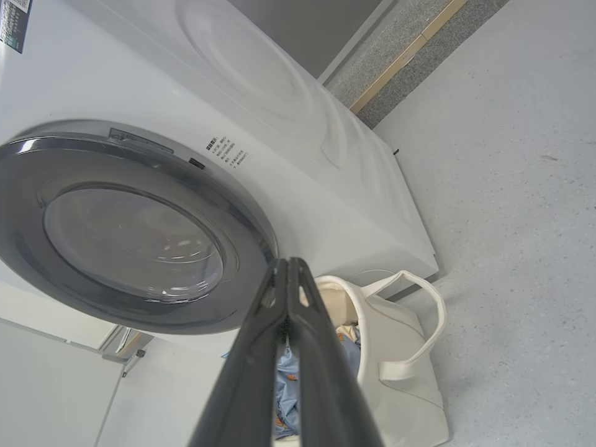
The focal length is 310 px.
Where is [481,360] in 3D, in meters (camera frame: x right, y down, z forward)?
(0.277, 0.207, 0.462)

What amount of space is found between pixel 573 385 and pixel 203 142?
54.4 cm

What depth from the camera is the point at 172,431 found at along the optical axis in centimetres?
118.5

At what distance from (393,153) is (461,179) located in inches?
10.38

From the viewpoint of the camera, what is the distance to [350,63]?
3.652ft

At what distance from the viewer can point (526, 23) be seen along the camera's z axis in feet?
2.367

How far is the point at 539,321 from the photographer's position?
42.7cm

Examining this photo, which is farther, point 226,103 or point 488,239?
point 488,239

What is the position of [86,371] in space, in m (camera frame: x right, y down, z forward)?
(-1.273, 0.892, 1.755)

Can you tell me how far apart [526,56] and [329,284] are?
0.684m

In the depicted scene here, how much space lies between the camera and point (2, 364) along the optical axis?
1.514 meters

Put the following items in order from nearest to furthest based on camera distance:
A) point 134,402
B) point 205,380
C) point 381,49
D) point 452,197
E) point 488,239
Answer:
point 488,239 < point 452,197 < point 381,49 < point 205,380 < point 134,402

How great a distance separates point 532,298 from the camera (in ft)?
1.473

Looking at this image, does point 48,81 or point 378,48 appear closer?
point 48,81

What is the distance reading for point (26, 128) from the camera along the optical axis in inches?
14.26

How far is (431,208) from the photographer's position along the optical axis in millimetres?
688

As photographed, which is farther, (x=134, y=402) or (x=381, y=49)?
(x=134, y=402)

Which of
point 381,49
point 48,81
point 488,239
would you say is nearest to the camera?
point 48,81

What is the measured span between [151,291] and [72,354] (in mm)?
1670

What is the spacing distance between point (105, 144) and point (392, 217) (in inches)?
17.59

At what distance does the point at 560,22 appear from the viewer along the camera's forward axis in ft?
2.108

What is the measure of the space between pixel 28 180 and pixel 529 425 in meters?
0.722

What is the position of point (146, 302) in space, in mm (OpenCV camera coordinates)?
(-316, 164, 620)
